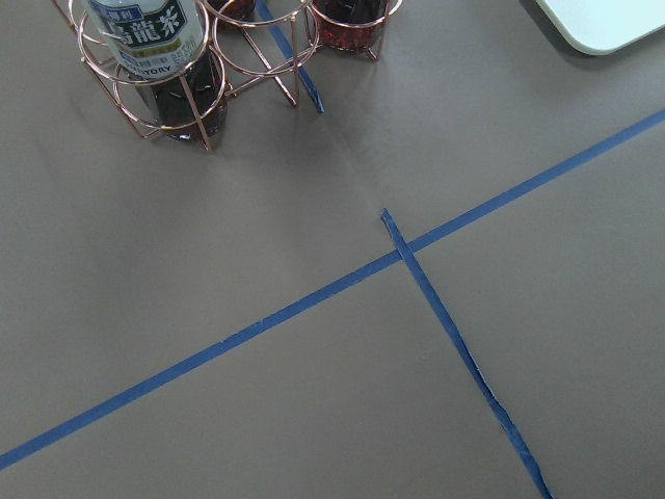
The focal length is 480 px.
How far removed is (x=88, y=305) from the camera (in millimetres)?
387

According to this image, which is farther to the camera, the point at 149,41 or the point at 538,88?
the point at 538,88

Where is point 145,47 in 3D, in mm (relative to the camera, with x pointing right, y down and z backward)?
(-111, -122, -286)

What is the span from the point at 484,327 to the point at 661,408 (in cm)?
14.8

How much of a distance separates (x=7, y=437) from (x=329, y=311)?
260mm

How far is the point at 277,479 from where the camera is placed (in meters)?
0.36

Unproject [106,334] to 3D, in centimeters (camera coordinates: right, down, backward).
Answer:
(-17.9, 6.5, -38.1)

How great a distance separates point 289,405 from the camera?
37.1cm

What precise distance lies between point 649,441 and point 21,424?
1.572ft

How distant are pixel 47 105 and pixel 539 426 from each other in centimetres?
49.5

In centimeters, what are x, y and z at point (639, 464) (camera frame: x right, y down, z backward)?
(23.3, 16.1, -36.5)

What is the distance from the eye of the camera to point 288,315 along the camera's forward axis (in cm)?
38.9

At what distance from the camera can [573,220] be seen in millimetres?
414

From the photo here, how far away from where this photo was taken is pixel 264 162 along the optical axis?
42.1 centimetres

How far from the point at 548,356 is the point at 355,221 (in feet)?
0.62

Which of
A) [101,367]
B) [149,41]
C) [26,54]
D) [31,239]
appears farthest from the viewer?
[26,54]

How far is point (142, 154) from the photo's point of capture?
421mm

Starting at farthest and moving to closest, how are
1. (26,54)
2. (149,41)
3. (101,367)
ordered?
(26,54)
(101,367)
(149,41)

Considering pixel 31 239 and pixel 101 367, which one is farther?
pixel 31 239

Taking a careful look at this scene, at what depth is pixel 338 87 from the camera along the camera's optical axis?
1.449ft

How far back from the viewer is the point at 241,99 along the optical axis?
0.44 meters

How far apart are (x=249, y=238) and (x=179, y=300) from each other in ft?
0.25

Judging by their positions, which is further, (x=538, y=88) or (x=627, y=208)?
(x=538, y=88)
